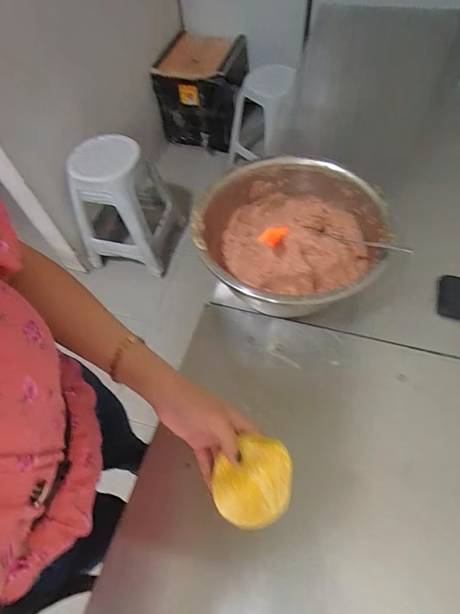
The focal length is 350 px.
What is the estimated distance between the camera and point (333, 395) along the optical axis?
49.2 centimetres

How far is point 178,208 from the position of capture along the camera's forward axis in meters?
1.64

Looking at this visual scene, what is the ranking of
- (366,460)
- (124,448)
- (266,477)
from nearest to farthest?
(266,477) → (366,460) → (124,448)

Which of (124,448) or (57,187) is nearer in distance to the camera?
(124,448)

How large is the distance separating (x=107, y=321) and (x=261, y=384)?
238 millimetres

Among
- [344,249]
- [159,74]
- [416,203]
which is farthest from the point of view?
[159,74]

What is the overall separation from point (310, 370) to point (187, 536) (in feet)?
0.87

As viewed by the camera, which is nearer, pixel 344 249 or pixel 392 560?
pixel 392 560

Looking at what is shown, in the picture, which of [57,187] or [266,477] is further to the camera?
[57,187]

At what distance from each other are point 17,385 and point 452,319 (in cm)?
58.2

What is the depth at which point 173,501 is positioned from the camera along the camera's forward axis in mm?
435

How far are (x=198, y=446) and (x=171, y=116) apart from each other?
1920mm

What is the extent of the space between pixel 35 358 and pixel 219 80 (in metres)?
1.73

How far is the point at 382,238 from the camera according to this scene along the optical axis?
491 mm

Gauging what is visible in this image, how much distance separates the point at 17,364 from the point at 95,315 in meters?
0.17

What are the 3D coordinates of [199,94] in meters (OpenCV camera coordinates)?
(-0.153, -1.054, 1.717)

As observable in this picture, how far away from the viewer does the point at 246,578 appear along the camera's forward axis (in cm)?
39.6

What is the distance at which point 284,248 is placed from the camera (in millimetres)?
492

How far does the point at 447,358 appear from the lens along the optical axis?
0.50 meters

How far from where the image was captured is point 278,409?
485mm

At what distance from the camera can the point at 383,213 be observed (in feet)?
1.76

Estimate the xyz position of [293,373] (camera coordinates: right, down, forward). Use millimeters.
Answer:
(92, 97, 508)

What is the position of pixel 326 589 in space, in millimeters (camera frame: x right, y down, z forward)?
(107, 312, 382)
